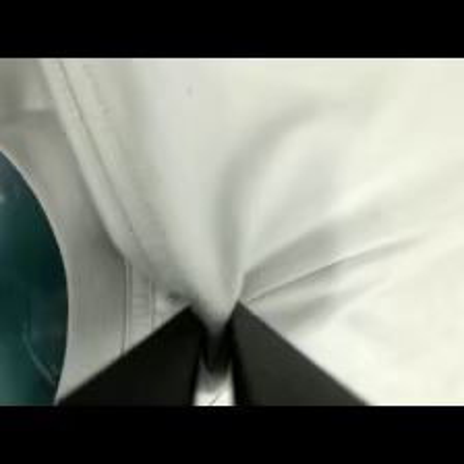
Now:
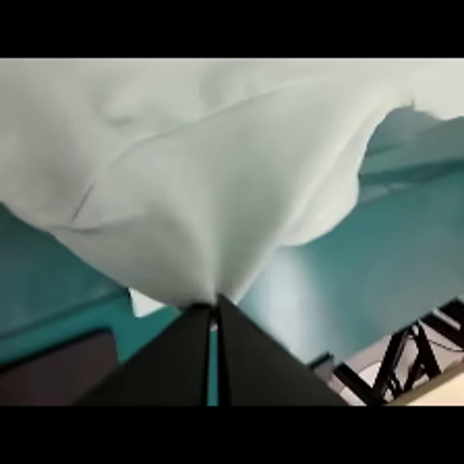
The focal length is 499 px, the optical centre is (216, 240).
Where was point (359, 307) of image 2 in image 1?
out of view
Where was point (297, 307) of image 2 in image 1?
out of view
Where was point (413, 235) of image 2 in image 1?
out of view
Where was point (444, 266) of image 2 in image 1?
out of view
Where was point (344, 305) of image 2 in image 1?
out of view
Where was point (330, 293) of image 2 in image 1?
out of view
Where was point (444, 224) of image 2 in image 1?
out of view
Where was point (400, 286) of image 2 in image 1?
out of view
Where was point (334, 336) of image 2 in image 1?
out of view
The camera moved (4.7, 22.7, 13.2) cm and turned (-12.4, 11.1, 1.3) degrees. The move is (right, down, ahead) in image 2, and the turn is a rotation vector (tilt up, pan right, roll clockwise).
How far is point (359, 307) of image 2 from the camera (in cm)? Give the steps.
In image 1: out of view, so can't triangulate
Depth ≈ 43.9 cm
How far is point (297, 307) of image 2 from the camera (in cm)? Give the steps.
In image 1: out of view, so can't triangulate
Depth ≈ 39.0 cm
